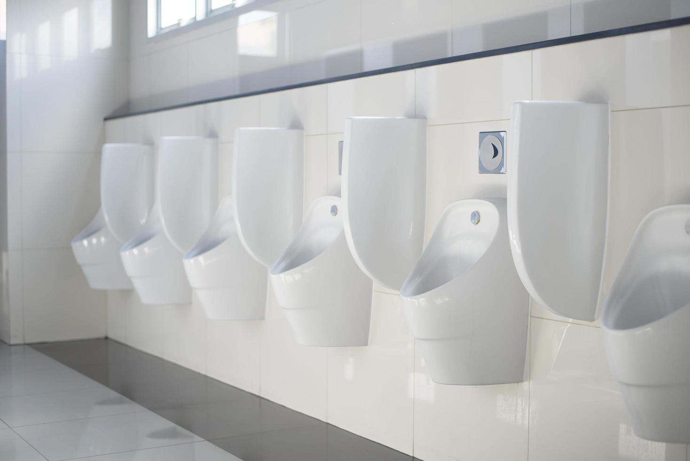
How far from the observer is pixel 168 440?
2.99 m

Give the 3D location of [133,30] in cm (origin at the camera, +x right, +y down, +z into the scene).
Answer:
(-133, -126, 512)

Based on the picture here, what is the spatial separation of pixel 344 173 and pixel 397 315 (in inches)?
22.4

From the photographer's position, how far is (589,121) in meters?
2.09

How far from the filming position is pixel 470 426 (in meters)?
2.53

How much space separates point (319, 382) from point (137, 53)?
2.80 meters

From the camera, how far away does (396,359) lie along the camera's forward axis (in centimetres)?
283

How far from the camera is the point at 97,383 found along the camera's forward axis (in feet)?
12.8

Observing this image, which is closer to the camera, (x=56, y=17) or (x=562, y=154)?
(x=562, y=154)

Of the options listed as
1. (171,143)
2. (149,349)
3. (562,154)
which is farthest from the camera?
(149,349)

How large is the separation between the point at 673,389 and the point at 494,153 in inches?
35.6

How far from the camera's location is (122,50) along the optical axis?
5164mm

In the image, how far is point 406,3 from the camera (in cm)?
298

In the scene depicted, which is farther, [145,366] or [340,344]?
[145,366]

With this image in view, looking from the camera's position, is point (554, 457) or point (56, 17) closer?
point (554, 457)

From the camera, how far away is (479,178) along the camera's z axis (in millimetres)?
2465

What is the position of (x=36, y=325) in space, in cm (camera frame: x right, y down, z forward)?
(-189, 58, 497)

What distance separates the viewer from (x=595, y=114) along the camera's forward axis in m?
2.09

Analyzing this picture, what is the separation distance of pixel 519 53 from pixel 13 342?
12.4ft

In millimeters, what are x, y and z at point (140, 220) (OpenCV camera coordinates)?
(-1127, -53, 4477)

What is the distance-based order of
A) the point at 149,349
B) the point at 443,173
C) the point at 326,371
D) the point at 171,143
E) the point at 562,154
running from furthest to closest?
1. the point at 149,349
2. the point at 171,143
3. the point at 326,371
4. the point at 443,173
5. the point at 562,154

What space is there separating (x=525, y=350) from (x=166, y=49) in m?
3.17

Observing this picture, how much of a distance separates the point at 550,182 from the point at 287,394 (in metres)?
1.76
